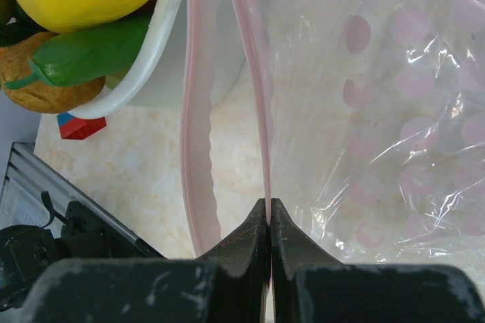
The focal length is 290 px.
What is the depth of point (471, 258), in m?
0.246
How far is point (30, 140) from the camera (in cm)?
56.9
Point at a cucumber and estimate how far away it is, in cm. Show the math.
Position in the image: (87, 54)
Edges: (73, 32), (85, 82)
Apparent size = √((85 − 73)² + (82 − 32)²) = 51 px
Physical size ≈ 3.2 cm
Depth = focal length × physical size / apparent size = 290 × 3.2 / 51 = 18.2 cm
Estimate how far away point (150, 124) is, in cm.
40.1
